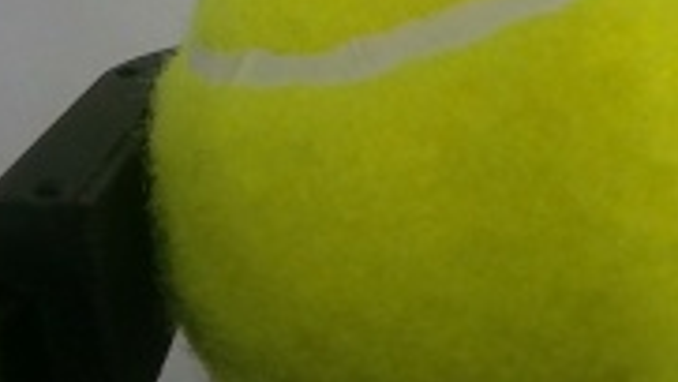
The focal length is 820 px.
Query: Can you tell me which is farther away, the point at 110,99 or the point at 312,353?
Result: the point at 110,99
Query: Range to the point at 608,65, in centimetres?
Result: 5.9 centimeters
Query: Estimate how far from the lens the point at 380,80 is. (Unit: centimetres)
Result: 6.3 centimeters
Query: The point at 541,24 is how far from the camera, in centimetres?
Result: 6.1 centimeters
